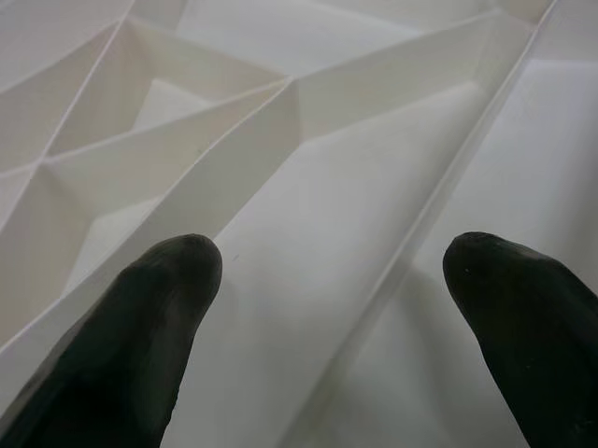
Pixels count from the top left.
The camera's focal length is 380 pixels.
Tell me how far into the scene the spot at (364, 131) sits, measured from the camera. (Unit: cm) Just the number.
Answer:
16.2
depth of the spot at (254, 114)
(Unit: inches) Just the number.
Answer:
5.3
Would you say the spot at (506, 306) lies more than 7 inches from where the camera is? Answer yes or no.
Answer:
no
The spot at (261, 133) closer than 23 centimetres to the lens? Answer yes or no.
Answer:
yes
